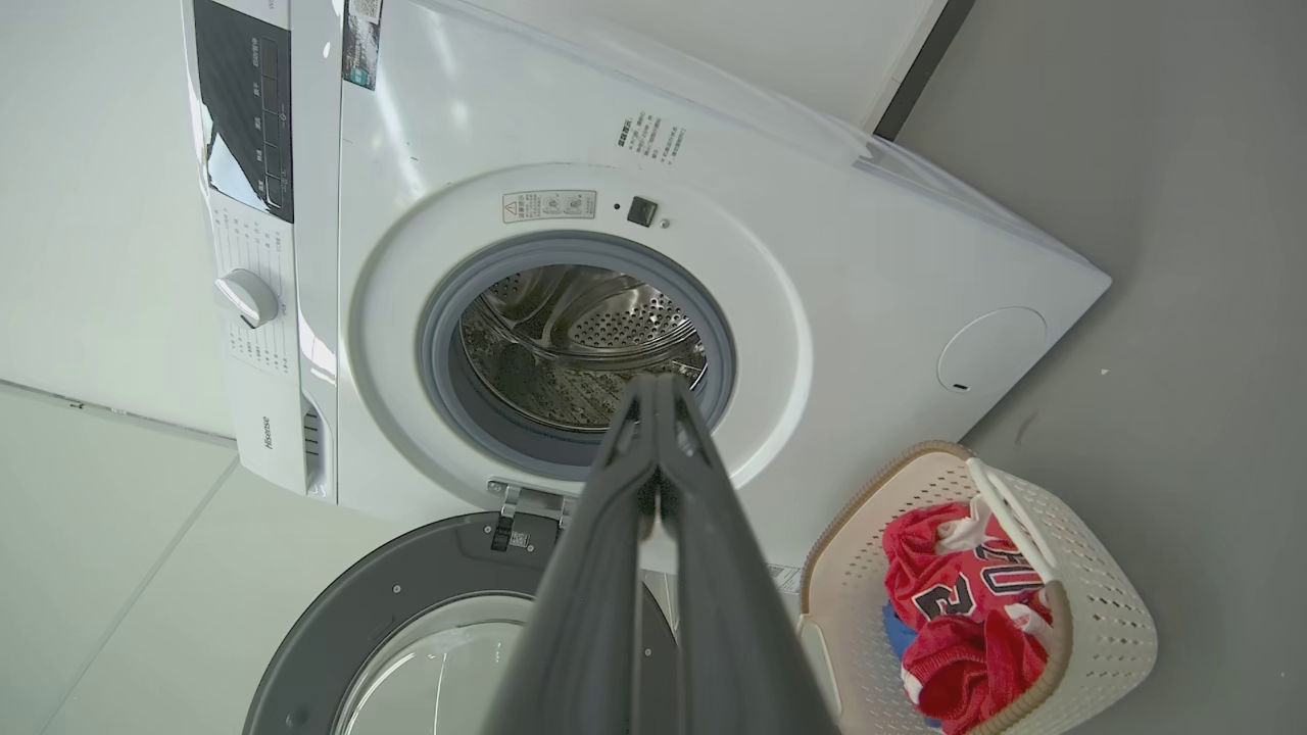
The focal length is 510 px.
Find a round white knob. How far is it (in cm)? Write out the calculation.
Pixel: (242, 287)
Edge pixels: (232, 272), (269, 321)
Span in pixels = sqrt((269 - 232)**2 + (321 - 272)**2) = 61 px
Real span ~ 5.3 cm
Distance from the camera = focal length * real span / span in pixels = 510 * 5.3 / 61 = 44.3 cm
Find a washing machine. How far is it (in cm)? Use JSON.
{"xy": [533, 215], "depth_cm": 44.1}
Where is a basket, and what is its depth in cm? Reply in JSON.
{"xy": [1105, 646], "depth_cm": 34.5}
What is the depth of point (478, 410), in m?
0.607
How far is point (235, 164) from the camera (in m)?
0.405
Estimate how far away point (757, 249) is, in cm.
45.6
